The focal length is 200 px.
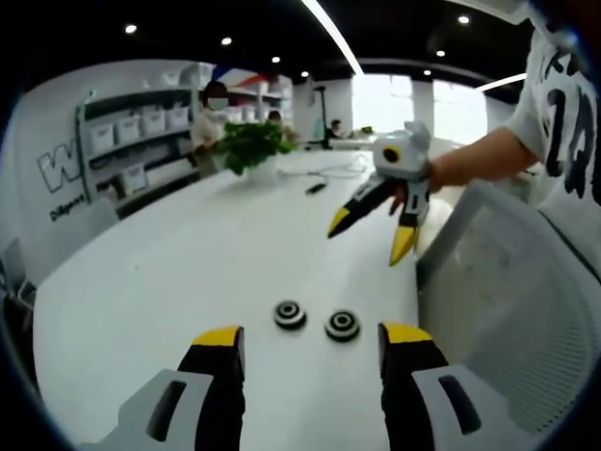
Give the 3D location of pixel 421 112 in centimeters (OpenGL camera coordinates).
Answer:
(284.7, 274.9, -373.1)

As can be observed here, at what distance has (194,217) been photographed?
642mm

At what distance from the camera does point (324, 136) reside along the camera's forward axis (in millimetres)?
2057

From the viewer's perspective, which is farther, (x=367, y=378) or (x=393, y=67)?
(x=393, y=67)

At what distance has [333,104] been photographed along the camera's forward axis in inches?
177.93

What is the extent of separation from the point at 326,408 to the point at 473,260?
27.0 centimetres

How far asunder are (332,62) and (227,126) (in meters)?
4.679

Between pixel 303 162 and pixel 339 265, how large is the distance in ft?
3.690

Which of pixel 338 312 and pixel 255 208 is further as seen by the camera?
pixel 255 208

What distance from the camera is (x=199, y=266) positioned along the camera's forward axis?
38.6 cm

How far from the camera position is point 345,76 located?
4.101 metres

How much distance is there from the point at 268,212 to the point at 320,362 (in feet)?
1.551

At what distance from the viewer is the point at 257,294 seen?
1.009 ft

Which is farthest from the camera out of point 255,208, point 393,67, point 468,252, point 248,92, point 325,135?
point 393,67

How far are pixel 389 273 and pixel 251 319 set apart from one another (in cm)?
23.5

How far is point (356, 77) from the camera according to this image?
4011 millimetres

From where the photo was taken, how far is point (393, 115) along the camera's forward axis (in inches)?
159.24

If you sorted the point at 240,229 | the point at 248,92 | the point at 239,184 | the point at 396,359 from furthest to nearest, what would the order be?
the point at 248,92, the point at 239,184, the point at 240,229, the point at 396,359

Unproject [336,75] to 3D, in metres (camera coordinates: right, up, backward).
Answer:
(0.877, 3.853, -4.174)

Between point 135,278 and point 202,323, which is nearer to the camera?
point 202,323

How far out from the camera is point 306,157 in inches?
61.19

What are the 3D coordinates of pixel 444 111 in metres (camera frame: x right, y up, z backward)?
(3.395, 2.786, -3.435)

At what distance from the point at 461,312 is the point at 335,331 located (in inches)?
7.00
